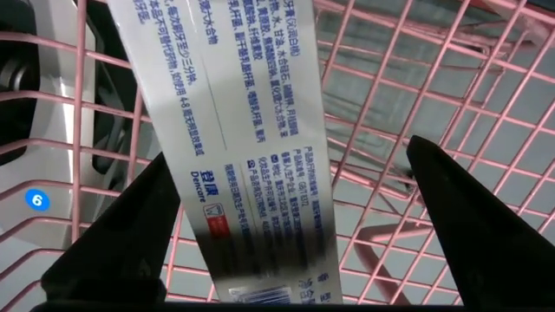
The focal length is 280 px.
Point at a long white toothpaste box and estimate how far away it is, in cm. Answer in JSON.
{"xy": [243, 173], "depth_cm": 7.7}
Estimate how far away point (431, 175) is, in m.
0.11
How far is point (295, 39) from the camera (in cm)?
6.4
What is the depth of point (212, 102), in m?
0.07
